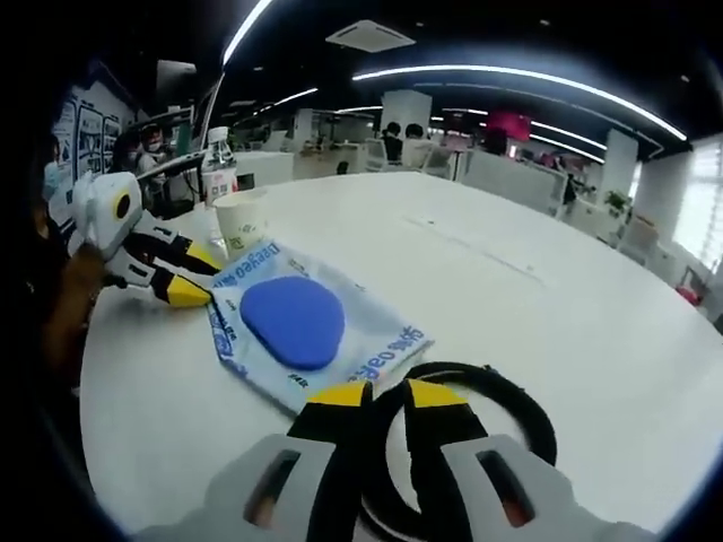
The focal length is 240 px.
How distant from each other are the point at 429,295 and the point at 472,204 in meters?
0.472

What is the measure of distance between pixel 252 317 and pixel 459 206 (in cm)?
55.6

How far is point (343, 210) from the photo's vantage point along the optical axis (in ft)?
1.532

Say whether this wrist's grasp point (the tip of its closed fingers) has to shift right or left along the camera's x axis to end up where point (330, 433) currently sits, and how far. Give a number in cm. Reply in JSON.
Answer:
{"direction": "left", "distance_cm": 2.9}

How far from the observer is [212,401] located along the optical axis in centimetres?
12.0

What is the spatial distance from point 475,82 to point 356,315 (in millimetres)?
5149

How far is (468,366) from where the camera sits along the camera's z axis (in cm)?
16.4

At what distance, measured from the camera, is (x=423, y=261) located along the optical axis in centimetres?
31.6

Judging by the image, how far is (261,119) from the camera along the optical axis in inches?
163.38

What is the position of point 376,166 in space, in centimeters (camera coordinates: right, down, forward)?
(-13.1, -166.7, 343.5)

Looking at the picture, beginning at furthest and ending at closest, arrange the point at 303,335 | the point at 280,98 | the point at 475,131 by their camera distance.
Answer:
the point at 280,98 → the point at 475,131 → the point at 303,335

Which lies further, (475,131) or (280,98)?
(280,98)

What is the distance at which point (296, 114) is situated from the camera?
13.991ft

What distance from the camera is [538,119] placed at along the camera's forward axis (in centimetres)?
331.2

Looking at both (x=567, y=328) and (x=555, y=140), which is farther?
(x=555, y=140)

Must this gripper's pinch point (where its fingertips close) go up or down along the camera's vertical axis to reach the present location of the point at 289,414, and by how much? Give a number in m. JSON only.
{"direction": "down", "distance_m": 0.036}

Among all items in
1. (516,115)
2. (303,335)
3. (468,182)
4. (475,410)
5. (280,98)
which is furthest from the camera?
(280,98)

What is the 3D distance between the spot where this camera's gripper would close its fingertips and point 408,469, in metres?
0.062

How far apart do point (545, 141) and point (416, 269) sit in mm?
5295

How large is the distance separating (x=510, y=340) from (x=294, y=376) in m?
0.190

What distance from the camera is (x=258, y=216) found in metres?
0.238

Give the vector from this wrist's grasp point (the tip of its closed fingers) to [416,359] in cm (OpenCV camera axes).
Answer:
(1.3, 1.0, 4.9)

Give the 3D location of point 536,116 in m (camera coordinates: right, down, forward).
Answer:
(3.009, -3.162, 3.308)

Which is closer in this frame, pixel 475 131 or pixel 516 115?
pixel 516 115

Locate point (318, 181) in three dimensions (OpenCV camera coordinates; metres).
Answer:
(-0.213, -0.297, 0.700)

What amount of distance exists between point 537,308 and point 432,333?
0.148 metres

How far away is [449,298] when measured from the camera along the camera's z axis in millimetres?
251
